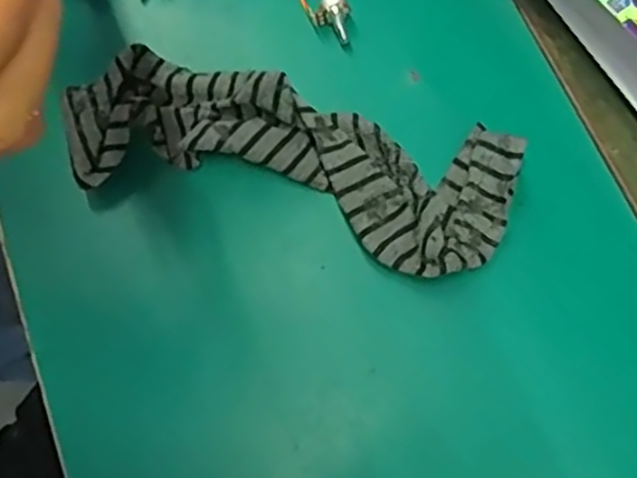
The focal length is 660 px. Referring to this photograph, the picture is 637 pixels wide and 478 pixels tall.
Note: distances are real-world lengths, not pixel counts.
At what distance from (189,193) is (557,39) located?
8.64 inches

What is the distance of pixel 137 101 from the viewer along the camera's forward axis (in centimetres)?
33.9

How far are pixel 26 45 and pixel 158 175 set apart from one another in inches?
8.12

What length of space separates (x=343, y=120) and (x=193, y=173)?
84 mm

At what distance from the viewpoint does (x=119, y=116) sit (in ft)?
1.11

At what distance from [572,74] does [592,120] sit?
30 mm

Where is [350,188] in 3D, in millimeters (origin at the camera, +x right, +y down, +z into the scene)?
(16, -24, 322)

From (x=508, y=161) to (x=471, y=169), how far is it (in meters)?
0.02

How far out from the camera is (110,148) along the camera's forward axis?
33.9cm

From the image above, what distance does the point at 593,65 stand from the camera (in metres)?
0.36

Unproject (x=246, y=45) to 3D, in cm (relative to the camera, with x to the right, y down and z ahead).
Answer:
(-4.1, -11.1, 38.8)

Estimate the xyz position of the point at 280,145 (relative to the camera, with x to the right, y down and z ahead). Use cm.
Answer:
(-1.9, -4.7, 34.0)

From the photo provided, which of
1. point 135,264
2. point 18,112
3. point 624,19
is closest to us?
point 18,112

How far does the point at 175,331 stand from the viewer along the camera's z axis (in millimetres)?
383

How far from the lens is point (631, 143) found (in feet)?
1.10

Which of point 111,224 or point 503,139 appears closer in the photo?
point 503,139

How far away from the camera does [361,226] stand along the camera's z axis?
32.0 cm

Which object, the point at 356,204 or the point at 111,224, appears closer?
the point at 356,204

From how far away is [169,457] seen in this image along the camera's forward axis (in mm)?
382

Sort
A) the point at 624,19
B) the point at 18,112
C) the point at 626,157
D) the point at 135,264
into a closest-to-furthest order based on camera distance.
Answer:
the point at 18,112, the point at 624,19, the point at 626,157, the point at 135,264

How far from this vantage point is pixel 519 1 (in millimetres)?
375

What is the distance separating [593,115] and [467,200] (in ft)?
0.29

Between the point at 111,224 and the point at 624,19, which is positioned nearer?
the point at 624,19
